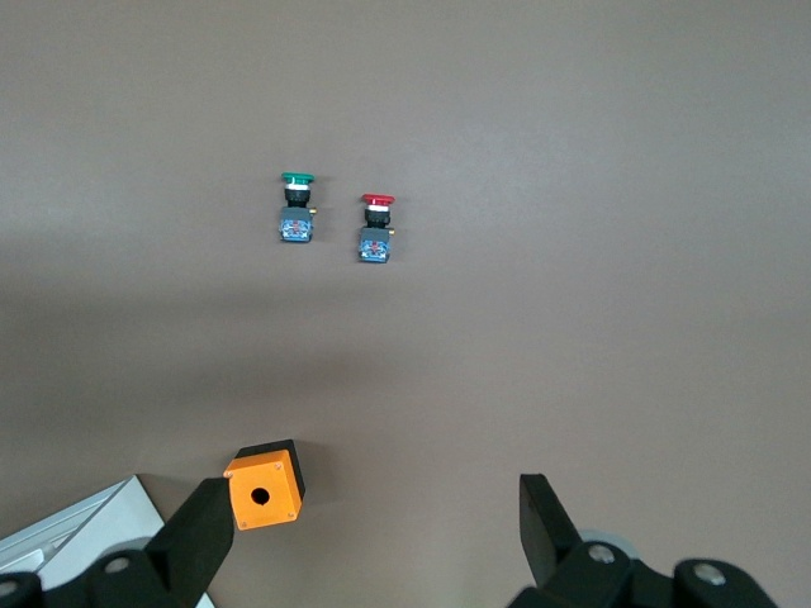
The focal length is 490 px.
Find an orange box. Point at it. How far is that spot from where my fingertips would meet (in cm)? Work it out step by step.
Where the fingertips would meet: at (376, 484), depth ≈ 16.4 cm
Orange box: at (264, 484), depth ≈ 58.3 cm
Forward = object depth − fingertip depth = 58.3 − 16.4 = 41.9 cm
Right of the fingertips ≈ -16.2 cm
Down from the fingertips ≈ 15.4 cm
Straight-line distance = √(forward² + right² + down²) = √(41.9² + (-16.2)² + 15.4²) = 47.5 cm
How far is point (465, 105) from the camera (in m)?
0.574
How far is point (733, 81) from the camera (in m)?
0.575
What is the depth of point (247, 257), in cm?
59.9
